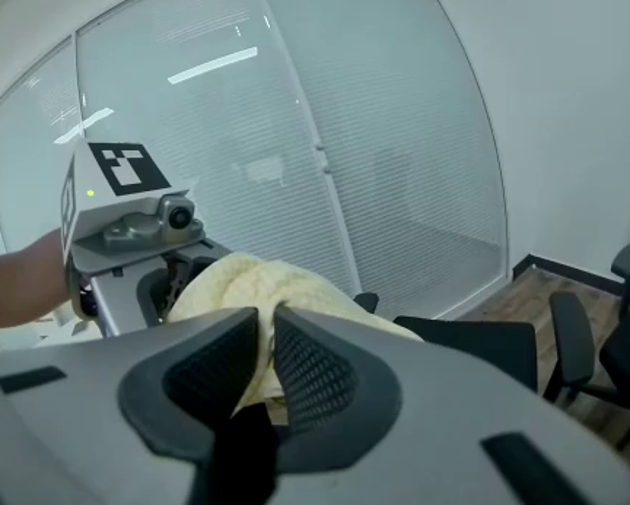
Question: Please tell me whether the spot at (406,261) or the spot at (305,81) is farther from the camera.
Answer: spot at (406,261)

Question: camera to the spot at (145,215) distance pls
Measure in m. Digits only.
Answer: 0.120

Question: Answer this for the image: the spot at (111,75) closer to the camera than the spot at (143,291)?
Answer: no

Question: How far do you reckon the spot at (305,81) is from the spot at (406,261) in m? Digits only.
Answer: 1.001

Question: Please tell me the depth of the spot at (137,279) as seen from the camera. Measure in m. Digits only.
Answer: 0.105

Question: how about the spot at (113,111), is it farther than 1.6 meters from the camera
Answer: no

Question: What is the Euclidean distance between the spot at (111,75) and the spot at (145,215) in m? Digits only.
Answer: 1.274

